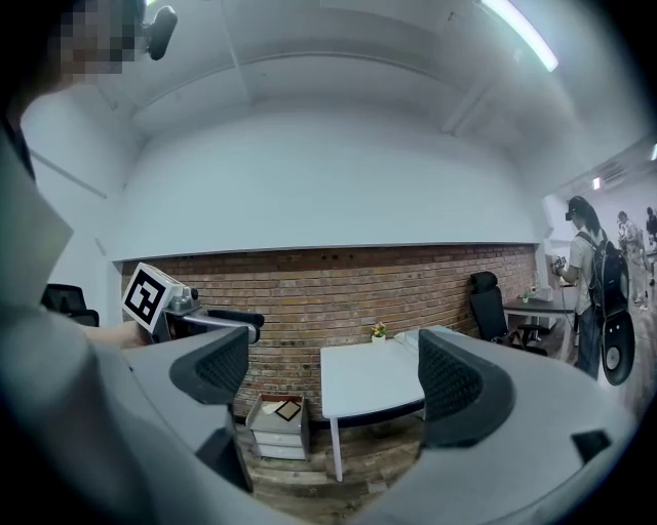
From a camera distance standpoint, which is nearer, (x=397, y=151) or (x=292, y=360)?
(x=292, y=360)

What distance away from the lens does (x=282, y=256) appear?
1061mm

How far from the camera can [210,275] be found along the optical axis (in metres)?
1.00

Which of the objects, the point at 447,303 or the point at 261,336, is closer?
the point at 261,336

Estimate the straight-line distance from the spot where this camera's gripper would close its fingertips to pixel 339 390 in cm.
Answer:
63.7

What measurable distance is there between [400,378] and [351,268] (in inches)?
28.31

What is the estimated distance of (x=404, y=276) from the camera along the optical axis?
108.5 centimetres

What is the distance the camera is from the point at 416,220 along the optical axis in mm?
1019

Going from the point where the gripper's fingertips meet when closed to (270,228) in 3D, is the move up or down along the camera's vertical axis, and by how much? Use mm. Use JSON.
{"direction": "up", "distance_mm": 232}

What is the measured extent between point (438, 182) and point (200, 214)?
6.350 ft

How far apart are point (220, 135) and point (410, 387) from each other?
87.13 inches

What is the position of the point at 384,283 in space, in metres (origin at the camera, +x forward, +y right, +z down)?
(1.067, 0.402, 0.195)

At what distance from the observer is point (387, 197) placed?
3.400 ft

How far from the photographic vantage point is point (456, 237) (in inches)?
40.21

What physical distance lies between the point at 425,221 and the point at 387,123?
107.1cm

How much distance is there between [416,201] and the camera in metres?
1.05

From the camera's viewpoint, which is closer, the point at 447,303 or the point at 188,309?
the point at 188,309

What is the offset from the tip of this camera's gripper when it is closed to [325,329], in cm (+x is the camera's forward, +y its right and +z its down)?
(88.1, -0.8, 44.2)

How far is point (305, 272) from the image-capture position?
105.2 centimetres

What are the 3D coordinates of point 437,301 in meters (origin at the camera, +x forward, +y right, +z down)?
(1.061, 0.872, 0.364)

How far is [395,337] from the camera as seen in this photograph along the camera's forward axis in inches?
37.03

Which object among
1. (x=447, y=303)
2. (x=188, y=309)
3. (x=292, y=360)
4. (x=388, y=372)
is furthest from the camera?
(x=447, y=303)

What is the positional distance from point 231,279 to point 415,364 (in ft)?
4.09

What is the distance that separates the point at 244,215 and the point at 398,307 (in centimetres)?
125.0

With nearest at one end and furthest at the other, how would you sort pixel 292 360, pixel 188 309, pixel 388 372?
1. pixel 188 309
2. pixel 388 372
3. pixel 292 360

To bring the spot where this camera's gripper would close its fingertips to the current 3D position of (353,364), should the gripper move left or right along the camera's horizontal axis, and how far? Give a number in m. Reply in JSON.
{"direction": "right", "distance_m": 0.140}

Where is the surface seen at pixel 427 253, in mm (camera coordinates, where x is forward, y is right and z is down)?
(1127, 799, -20)
